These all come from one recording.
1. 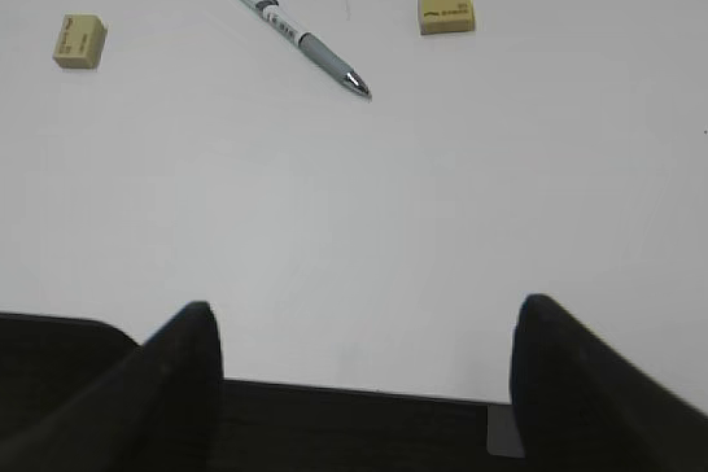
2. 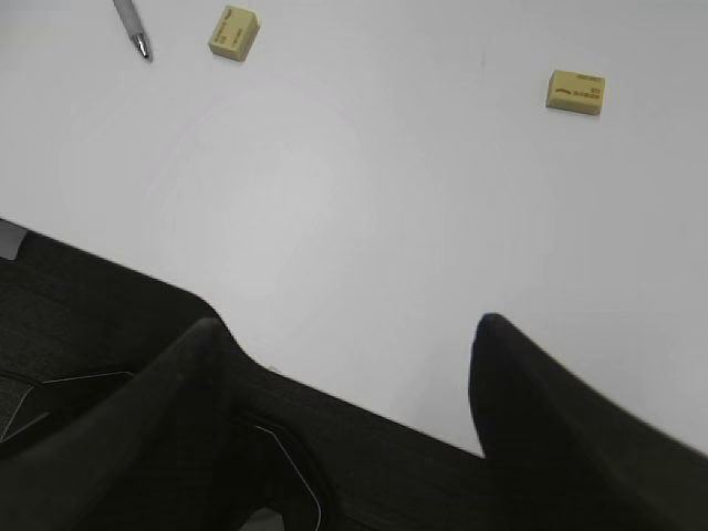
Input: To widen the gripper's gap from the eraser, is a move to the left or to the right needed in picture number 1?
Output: right
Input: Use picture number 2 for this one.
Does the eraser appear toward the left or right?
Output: right
